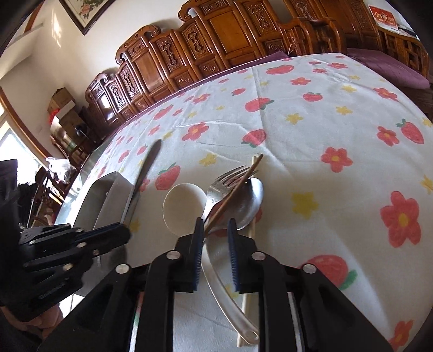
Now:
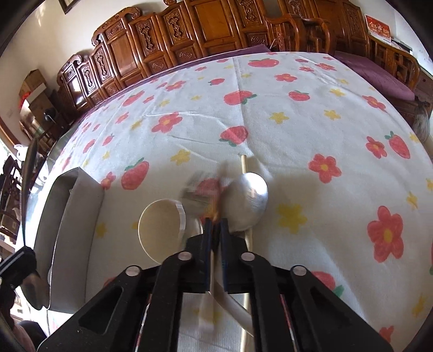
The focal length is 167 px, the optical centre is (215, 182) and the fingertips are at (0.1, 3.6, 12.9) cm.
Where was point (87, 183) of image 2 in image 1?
[124, 185]
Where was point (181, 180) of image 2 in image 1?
[208, 179]
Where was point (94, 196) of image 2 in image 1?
[130, 197]
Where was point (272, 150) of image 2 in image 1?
[287, 147]
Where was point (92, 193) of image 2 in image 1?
[128, 193]
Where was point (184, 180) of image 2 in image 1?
[210, 179]
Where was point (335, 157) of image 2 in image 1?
[346, 149]
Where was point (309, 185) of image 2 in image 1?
[320, 175]
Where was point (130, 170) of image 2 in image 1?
[163, 173]
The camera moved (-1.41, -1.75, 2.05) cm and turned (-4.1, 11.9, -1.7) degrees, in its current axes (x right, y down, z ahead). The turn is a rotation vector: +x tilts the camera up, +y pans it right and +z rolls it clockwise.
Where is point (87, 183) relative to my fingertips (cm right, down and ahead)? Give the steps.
In image 1: (124, 185)
Lens distortion: too large to triangulate
Estimated depth ≈ 17.7 cm
Right of the camera ≈ -17.4 cm
Down from the camera ≈ 0.1 cm
Offset = (right, down, depth) - fingertips = (-17.4, 0.1, 17.7) - (0.1, 3.6, 12.9) = (-17.5, -3.5, 4.8) cm
Between the fingers? no
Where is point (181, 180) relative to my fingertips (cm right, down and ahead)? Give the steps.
In image 1: (208, 179)
Lens distortion: small
Without the rotation = (208, 179) rotated by (4.1, -11.9, 1.7) degrees = (173, 166)
Disparity in y = 166 - 180 = -14 px
Pixels from centre = 166 - 182 = -16 px
Depth = (focal length × move down - pixels from centre × move ahead) / disparity = (167 × (-1.75) - (-16) × 2.05) / (-14) = (-292.25 - (-32.8)) / (-14) = -259.45 / (-14) = 18.5 cm
Right of the camera = (x - centre x) × depth / focal length = (181 - 215) × 18.5 / 167 = -3.8 cm
Down from the camera = (y - centre y) × depth / focal length = (180 - 182) × 18.5 / 167 = -0.2 cm
Offset = (right, down, depth) - fingertips = (-3.8, -0.2, 18.5) - (0.1, 3.6, 12.9) = (-3.9, -3.8, 5.6) cm
Between the fingers? no
